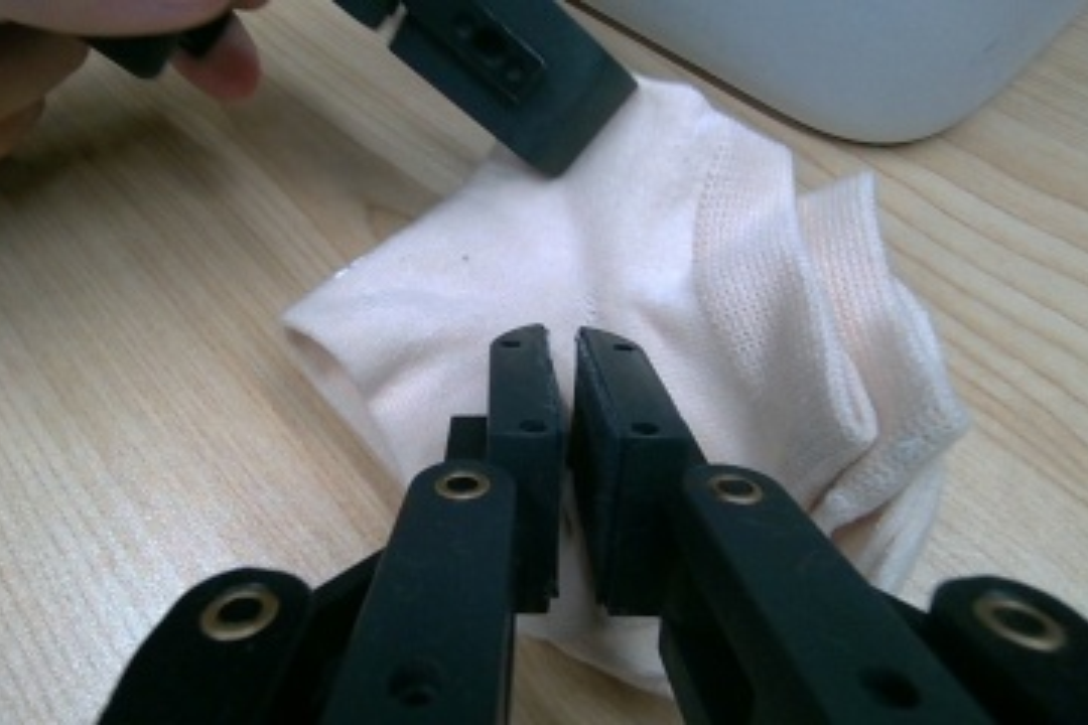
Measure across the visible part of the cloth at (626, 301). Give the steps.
Physical size ≈ 8.5 cm
Endpoints: (377, 247), (944, 371)
Apparent size = √((944 − 377)² + (371 − 247)²) = 580 px
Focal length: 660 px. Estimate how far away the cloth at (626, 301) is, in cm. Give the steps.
Distance = focal length × physical size ÷ apparent size = 660 × 8.5 ÷ 580 = 9.7 cm
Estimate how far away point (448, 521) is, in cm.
6.3
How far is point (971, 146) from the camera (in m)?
0.153
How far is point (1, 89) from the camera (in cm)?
11.6
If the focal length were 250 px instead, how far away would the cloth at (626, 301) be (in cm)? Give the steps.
Distance = focal length × physical size ÷ apparent size = 250 × 8.5 ÷ 580 = 3.7 cm
